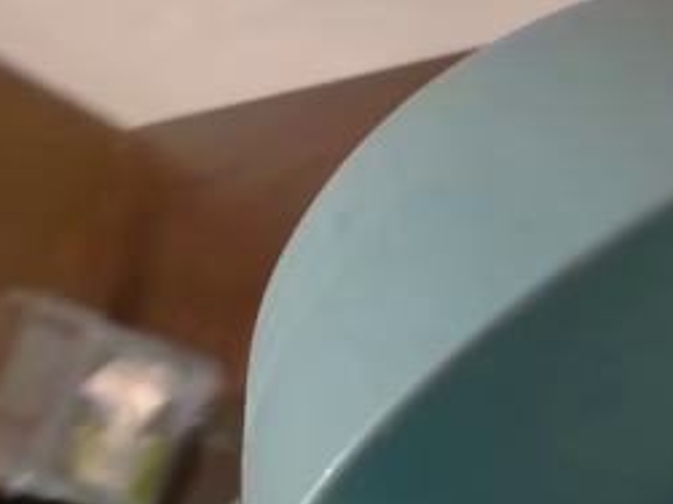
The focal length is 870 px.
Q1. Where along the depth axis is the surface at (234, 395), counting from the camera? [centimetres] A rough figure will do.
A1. 60

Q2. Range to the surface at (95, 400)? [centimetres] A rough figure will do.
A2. 68

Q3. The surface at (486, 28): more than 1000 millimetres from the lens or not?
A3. No.

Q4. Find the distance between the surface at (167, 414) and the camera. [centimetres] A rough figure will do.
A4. 63

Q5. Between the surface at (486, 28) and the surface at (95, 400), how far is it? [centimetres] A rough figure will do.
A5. 41

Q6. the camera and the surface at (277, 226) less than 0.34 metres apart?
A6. No.

